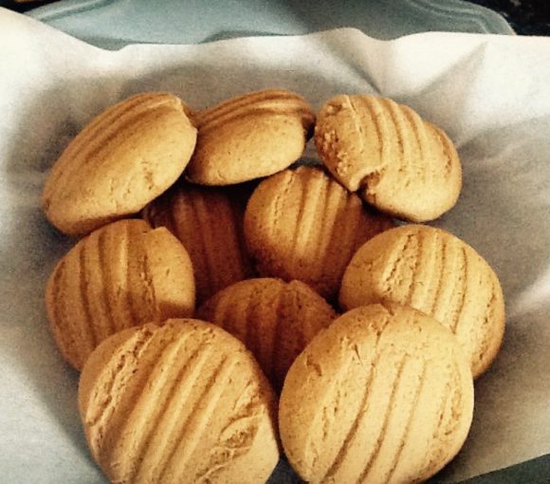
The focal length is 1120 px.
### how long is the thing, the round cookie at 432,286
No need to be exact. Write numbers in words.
five centimetres

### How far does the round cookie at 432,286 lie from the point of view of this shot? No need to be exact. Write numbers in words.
thirty-five centimetres

